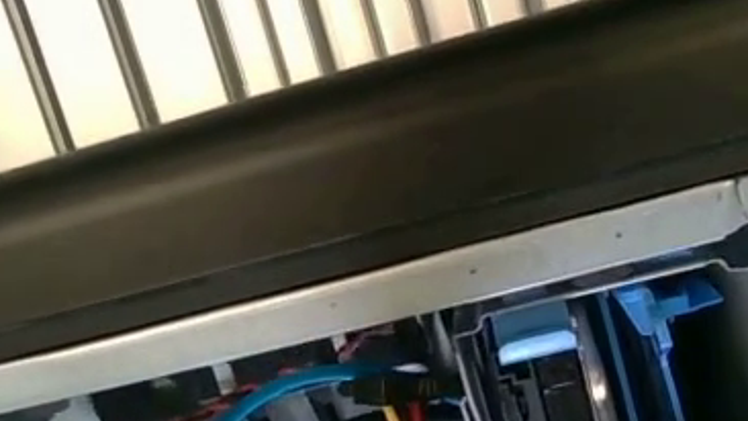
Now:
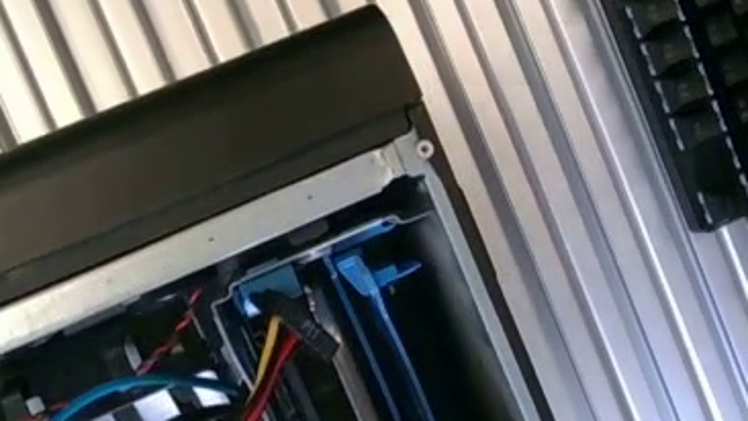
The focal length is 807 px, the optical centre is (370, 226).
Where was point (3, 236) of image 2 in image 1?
[208, 227]
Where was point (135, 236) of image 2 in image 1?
[374, 252]
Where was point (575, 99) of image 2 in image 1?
out of view
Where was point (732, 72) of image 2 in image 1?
out of view
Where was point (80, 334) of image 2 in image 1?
hidden
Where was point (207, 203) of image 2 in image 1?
[475, 223]
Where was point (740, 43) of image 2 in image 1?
out of view
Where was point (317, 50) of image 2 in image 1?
[669, 22]
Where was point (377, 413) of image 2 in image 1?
out of view
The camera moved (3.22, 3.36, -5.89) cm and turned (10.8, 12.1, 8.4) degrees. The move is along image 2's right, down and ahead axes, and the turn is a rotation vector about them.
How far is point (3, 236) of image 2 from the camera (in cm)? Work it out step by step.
In image 1: (208, 227)
Lens distortion: small
Without the rotation = (208, 227) rotated by (-10.8, -12.1, -8.4) degrees = (28, 426)
Parallax in y = 426 − 236 = 190 px
Pixels from centre = 426 − 226 = 200 px
Depth = (focal length × move down − pixels from centre × move ahead) / parallax = (807 × 3.36 − 200 × (-5.89)) / 190 = (2711.52 − (-1178)) / 190 = 3889.52 / 190 = 20.5 cm
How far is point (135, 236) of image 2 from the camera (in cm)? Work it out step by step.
In image 1: (374, 252)
Lens distortion: small
Without the rotation = (374, 252) rotated by (-10.8, -12.1, -8.4) degrees = (215, 421)
Parallax in y = 421 − 236 = 185 px
Pixels from centre = 421 − 226 = 195 px
Depth = (focal length × move down − pixels from centre × move ahead) / parallax = (807 × 3.36 − 195 × (-5.89)) / 185 = (2711.52 − (-1148.55)) / 185 = 3860.07 / 185 = 20.9 cm
